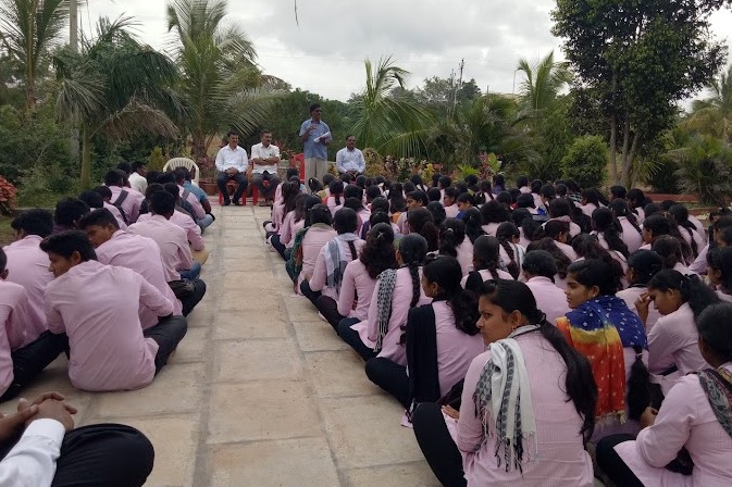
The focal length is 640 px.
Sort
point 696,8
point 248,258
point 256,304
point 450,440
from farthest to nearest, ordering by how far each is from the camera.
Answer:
1. point 696,8
2. point 248,258
3. point 256,304
4. point 450,440

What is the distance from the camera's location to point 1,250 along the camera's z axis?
3924mm

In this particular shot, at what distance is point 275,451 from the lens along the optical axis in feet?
11.2

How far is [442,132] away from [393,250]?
35.2 feet

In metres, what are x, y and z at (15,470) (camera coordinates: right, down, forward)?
(-1.03, 0.67, 1.92)

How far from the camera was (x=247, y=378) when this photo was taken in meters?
4.42

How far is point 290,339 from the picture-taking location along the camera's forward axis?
17.3 ft

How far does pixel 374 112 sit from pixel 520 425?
44.5 ft

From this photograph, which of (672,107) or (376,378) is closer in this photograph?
(376,378)

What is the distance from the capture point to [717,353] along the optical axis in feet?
7.79

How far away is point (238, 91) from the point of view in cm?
1616

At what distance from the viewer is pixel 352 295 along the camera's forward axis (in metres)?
4.85

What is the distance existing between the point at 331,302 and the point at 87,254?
209cm

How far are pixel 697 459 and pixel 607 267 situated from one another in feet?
3.58

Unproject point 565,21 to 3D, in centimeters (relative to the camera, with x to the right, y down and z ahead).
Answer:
(402, -449, 1273)

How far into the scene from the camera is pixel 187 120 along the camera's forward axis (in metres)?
12.9

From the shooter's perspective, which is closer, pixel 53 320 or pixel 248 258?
pixel 53 320

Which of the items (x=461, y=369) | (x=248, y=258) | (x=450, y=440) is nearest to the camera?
(x=450, y=440)

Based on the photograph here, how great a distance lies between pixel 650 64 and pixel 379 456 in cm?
1079

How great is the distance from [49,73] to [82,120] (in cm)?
442

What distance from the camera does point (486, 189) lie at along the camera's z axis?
9.35 m

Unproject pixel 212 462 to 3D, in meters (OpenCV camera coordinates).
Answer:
(-0.78, 1.12, 3.29)

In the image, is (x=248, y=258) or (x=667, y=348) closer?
(x=667, y=348)
